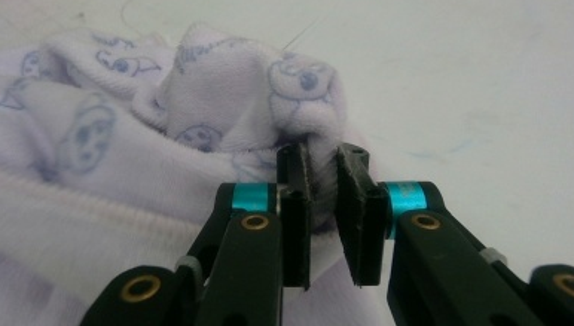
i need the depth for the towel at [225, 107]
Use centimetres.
14.8 cm
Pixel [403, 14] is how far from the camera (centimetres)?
24.5 cm
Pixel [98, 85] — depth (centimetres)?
17.2 cm
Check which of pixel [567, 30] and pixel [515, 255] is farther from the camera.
pixel [567, 30]
